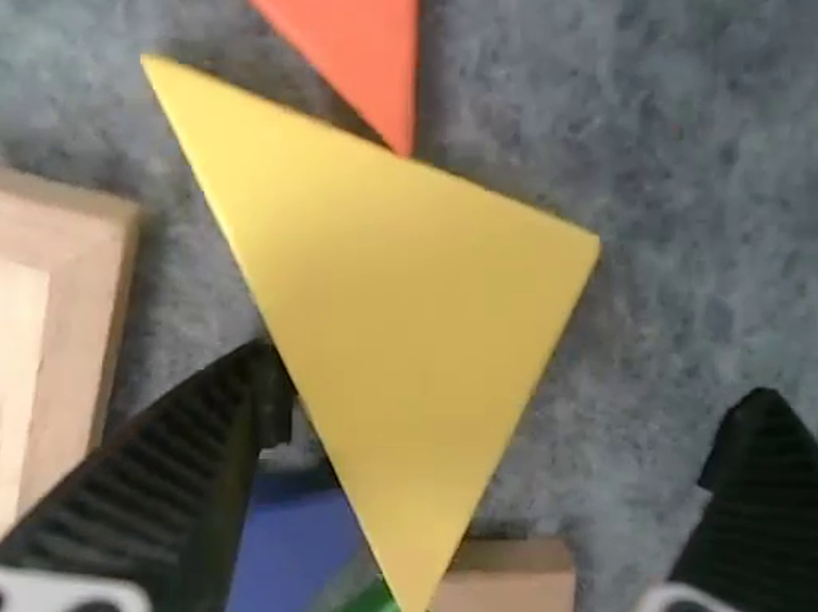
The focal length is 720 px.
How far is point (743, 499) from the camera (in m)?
0.09
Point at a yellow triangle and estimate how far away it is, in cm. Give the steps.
Pixel: (415, 294)
Endpoints: (275, 342), (545, 215)
Apparent size = √((545 − 275)² + (342 − 215)²) = 298 px
True size ≈ 4.3 cm
Distance from the camera = focal length × true size / apparent size = 720 × 4.3 / 298 = 10.4 cm
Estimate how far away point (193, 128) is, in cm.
10.1
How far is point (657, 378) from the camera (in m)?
0.12
